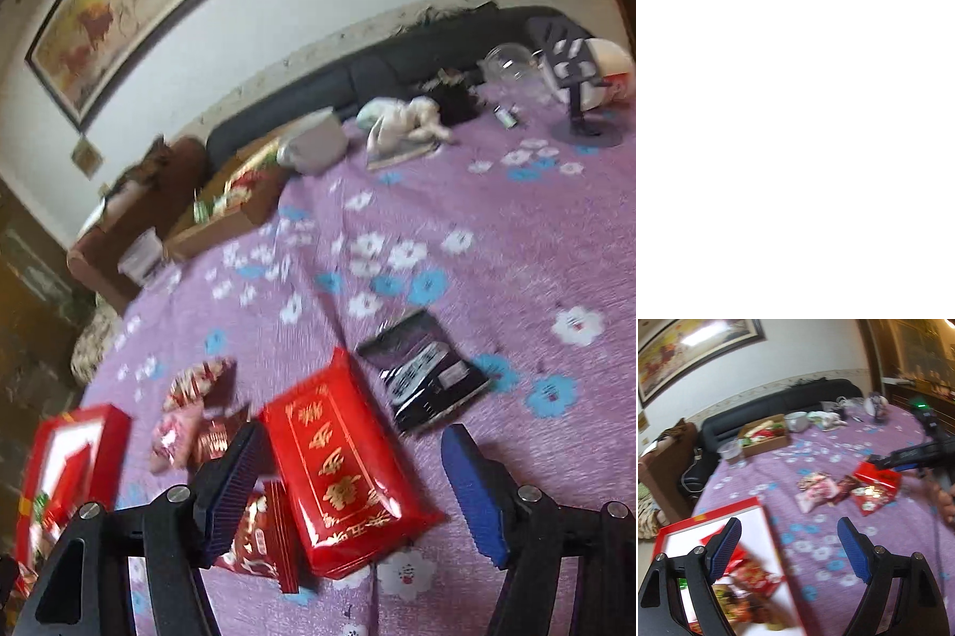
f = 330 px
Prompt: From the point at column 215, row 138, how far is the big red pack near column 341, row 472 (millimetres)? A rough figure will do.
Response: 1719 millimeters

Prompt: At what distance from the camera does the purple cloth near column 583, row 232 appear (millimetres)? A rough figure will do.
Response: 148 millimeters

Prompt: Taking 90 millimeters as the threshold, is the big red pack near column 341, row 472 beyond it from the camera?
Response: Yep

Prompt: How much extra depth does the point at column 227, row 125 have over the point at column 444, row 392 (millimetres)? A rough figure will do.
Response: 1271 millimeters

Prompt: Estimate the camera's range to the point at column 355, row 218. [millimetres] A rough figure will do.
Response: 267 millimeters

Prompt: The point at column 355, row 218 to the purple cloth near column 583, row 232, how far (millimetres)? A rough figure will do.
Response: 177 millimeters

